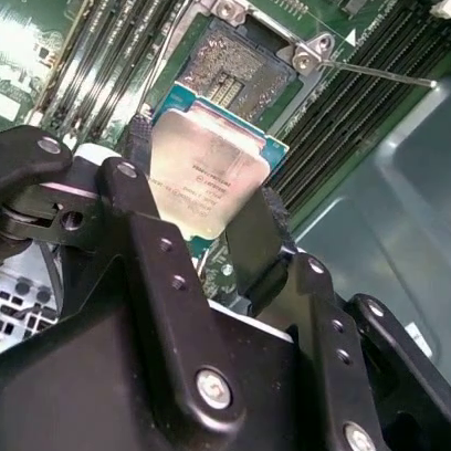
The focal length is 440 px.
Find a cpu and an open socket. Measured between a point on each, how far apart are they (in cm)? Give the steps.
Cpu: at (207, 171), depth ≈ 14.8 cm
Open socket: at (237, 63), depth ≈ 21.8 cm
Difference in the image plane ≈ 6.4 cm
Depth difference = 21.8 - 14.8 = 7.0 cm
Total distance = sqrt(difference in the image plane^2 + depth difference^2) = sqrt(6.4^2 + 7.0^2) = 9.5 cm
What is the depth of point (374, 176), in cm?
23.8
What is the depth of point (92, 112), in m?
0.23
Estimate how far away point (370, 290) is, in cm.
20.5
